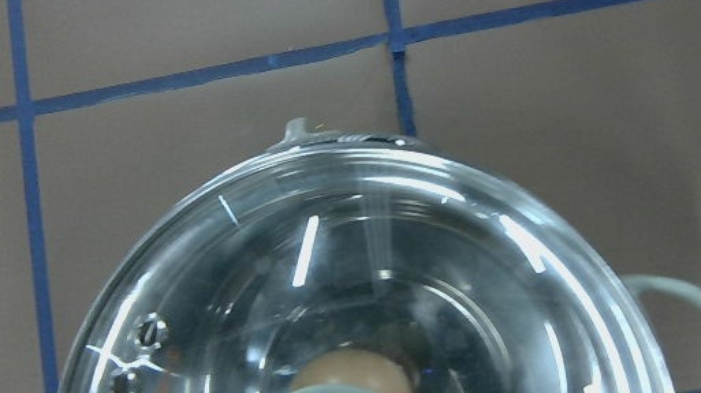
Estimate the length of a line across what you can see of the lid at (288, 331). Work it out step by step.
Physical size ~ 22.4 cm
Edges: (81, 331), (651, 333)
Size in the image = sqrt((651 - 81)**2 + (333 - 331)**2) = 570 px
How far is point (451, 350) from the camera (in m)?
0.324
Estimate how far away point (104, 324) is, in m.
0.255
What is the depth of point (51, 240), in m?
0.397
